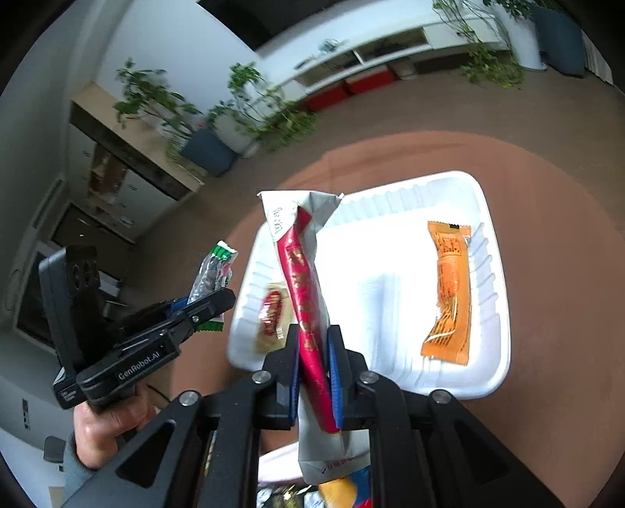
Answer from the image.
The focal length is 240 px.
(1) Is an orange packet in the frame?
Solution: yes
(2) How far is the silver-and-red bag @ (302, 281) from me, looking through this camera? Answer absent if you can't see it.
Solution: ~4.2 inches
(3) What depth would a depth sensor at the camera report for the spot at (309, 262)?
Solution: ~4.5 inches
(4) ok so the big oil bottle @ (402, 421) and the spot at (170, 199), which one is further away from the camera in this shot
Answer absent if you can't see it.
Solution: absent
